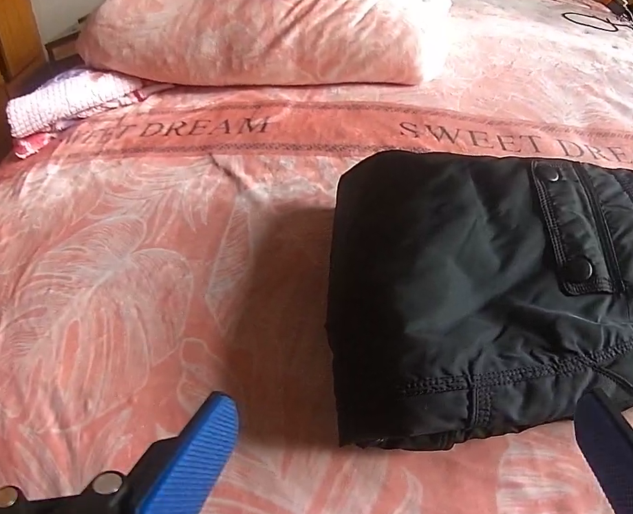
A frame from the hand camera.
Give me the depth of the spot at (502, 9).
about 37.5 inches
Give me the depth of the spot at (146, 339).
about 13.1 inches
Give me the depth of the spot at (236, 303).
about 13.7 inches
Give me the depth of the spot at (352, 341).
about 9.3 inches
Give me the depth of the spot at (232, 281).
about 14.3 inches
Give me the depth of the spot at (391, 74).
about 22.8 inches
